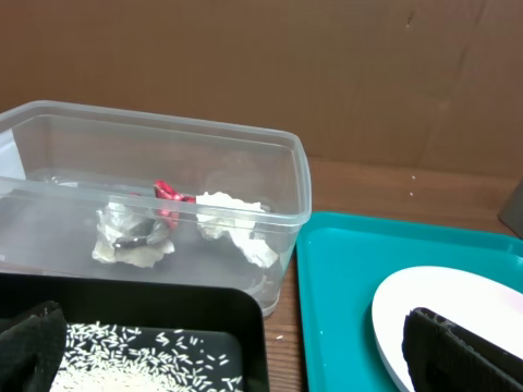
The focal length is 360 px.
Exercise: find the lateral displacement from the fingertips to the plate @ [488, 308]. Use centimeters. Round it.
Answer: 23 to the right
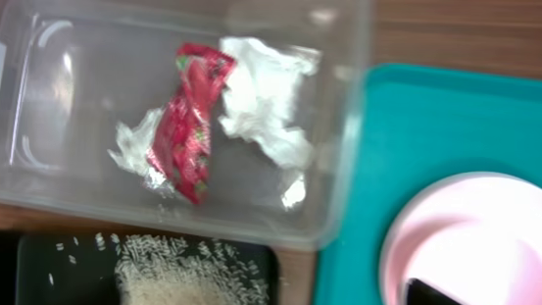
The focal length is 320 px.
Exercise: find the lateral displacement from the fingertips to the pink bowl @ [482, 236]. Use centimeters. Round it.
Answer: 20 to the right
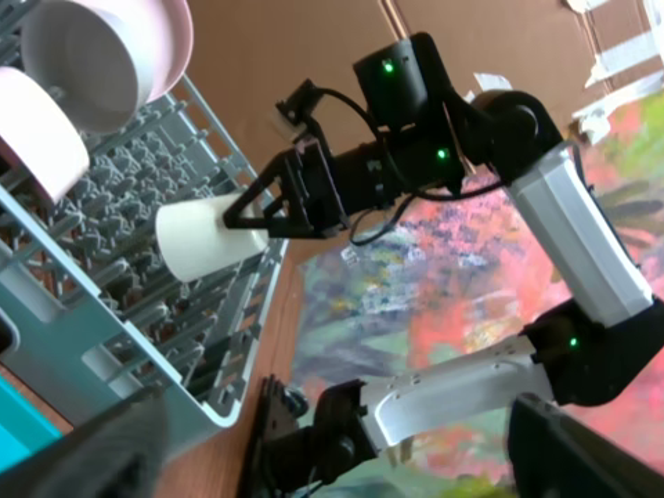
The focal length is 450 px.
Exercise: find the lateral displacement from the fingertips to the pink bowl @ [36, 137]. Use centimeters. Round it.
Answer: 23 to the left
